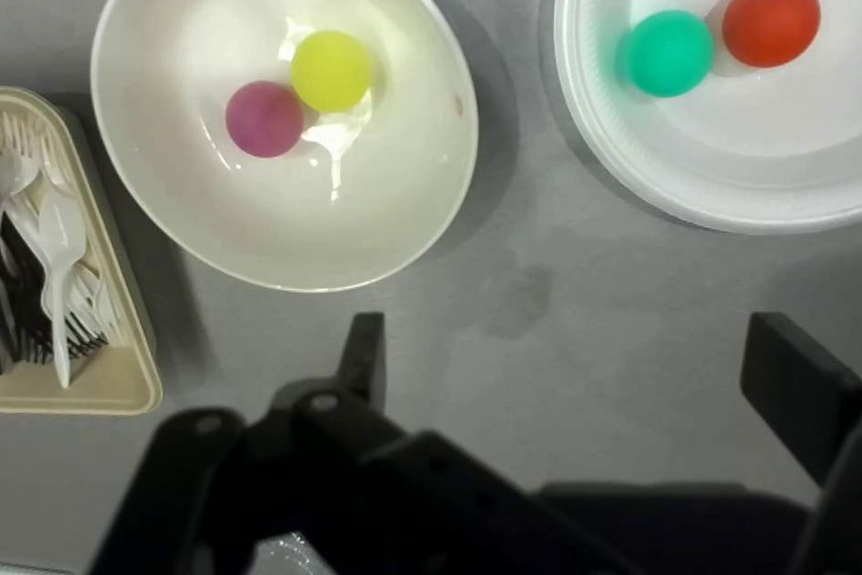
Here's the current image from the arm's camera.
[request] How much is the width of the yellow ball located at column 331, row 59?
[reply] Roughly 39 mm.
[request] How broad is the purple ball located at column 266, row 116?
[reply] Roughly 40 mm.
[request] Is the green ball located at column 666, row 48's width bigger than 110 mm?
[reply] Nope.
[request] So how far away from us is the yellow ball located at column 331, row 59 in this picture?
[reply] Roughly 316 mm.
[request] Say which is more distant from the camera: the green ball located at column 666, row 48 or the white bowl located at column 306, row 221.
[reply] The white bowl.
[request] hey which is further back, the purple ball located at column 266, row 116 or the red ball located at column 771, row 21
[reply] The purple ball.
